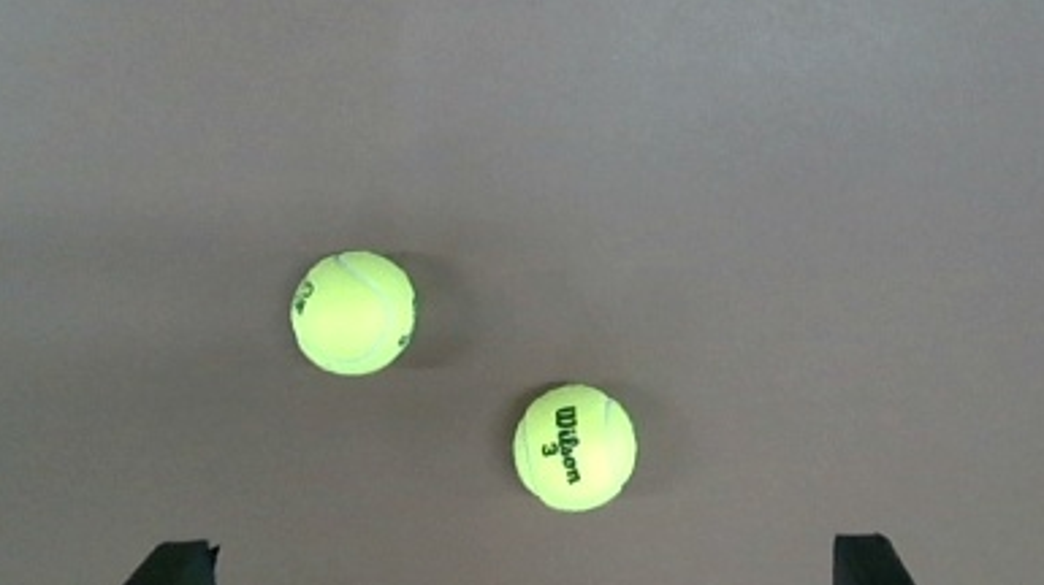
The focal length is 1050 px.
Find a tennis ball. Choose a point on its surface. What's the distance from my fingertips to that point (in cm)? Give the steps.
Where the fingertips would meet: pixel (525, 556), depth ≈ 16.4 cm
Tennis ball: pixel (573, 434), depth ≈ 56.5 cm
Ahead = object depth - fingertip depth = 56.5 - 16.4 = 40.1 cm
Right of the fingertips ≈ -0.1 cm
Down from the fingertips ≈ 8.0 cm
Straight-line distance = sqrt(ahead^2 + right^2 + down^2) = sqrt(40.1^2 + (-0.1)^2 + 8.0^2) = 40.9 cm
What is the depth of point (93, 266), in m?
0.606
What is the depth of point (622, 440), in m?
0.575
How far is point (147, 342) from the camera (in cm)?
61.1
